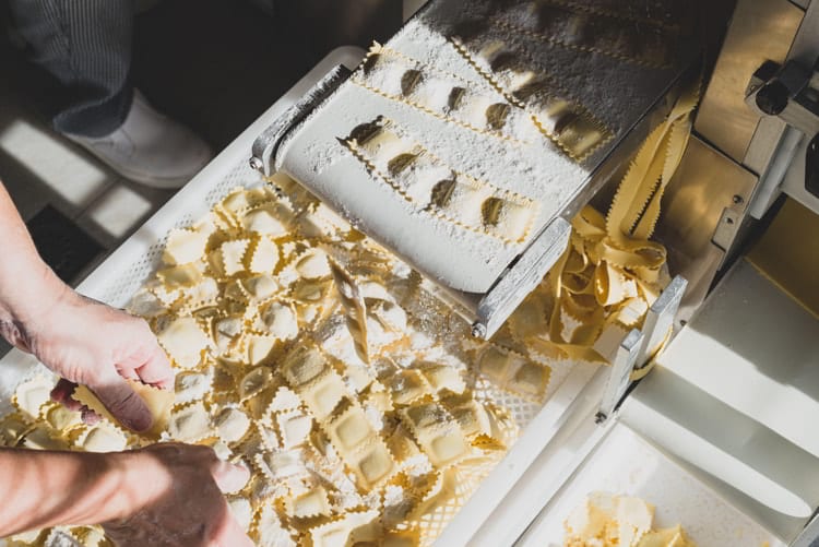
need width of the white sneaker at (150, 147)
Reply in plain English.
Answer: 0.3 ft wide.
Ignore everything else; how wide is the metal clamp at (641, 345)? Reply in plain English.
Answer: 0.1 ft
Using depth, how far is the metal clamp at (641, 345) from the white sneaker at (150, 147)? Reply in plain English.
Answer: Looks like 3.0 ft.
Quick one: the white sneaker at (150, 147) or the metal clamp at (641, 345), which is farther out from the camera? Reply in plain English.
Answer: The white sneaker is further.
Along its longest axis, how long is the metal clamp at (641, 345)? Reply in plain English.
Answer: I'd put the metal clamp at (641, 345) at 0.5 ft.
